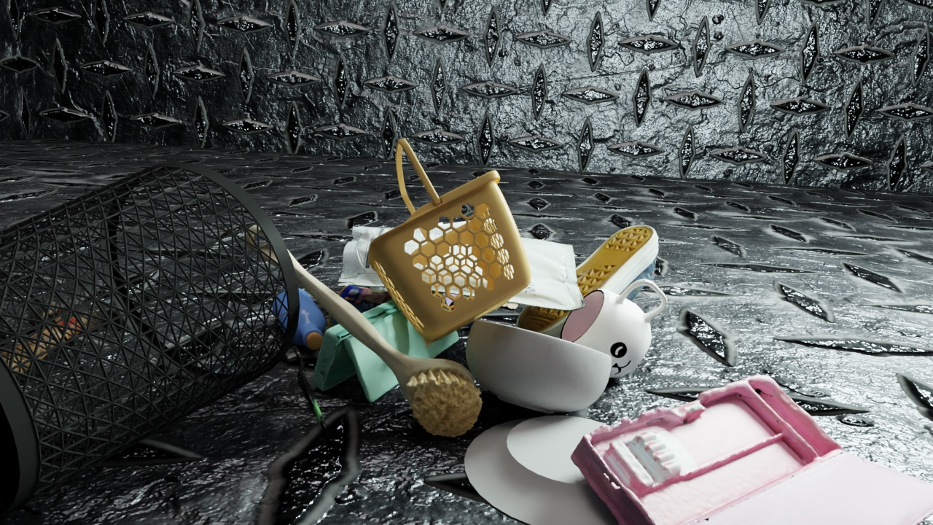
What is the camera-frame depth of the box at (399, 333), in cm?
70.4
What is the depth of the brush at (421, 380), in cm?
59.9
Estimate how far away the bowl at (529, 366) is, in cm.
62.1
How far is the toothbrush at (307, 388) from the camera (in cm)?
64.9
